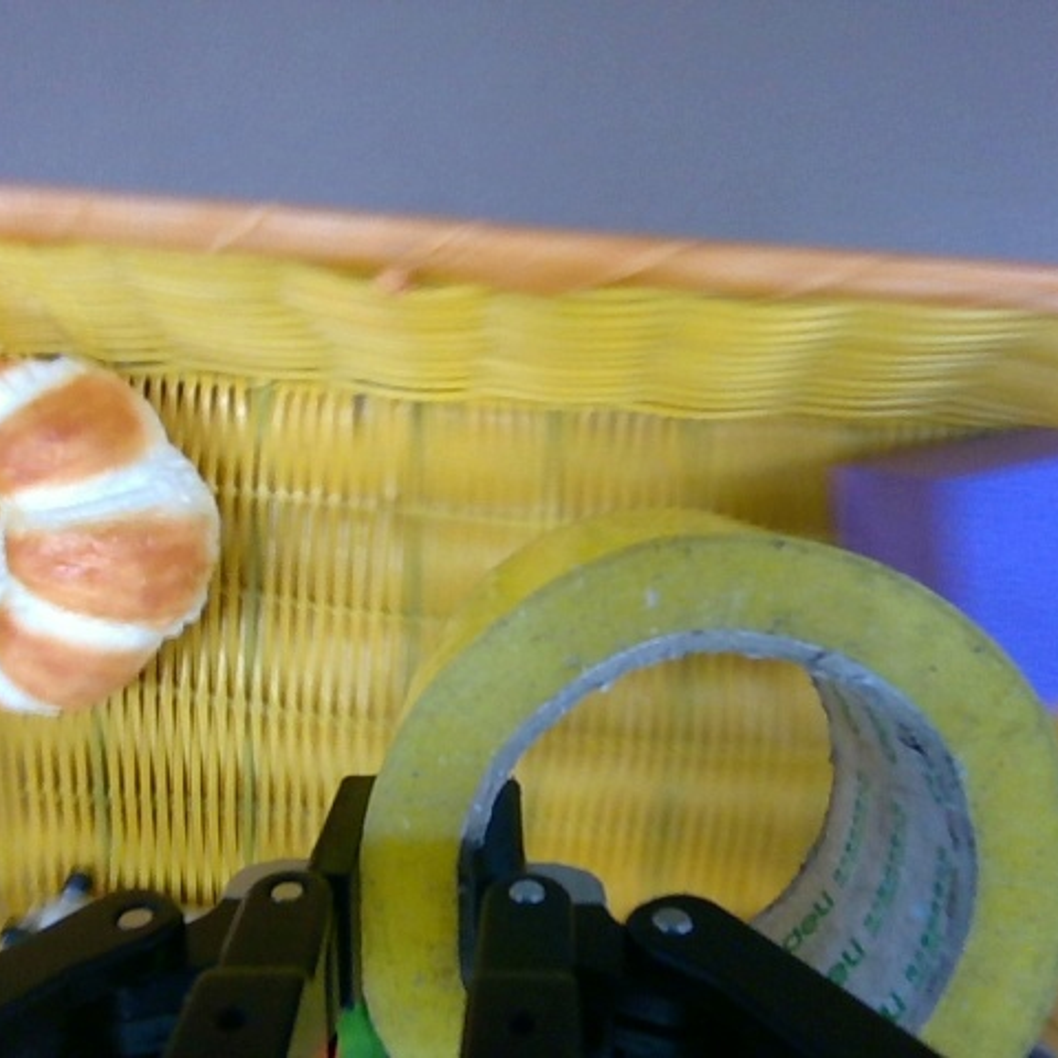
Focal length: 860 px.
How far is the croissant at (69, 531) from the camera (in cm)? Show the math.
Physical size ≈ 9.5 cm
Edge pixels: (59, 711), (79, 364)
Size in the image = √((79 − 59)² + (711 − 364)²) = 348 px
Distance from the camera = focal length × physical size ÷ size in the image = 860 × 9.5 ÷ 348 = 23.5 cm
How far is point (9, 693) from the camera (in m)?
0.231
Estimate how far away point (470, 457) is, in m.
0.260
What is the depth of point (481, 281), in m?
0.201
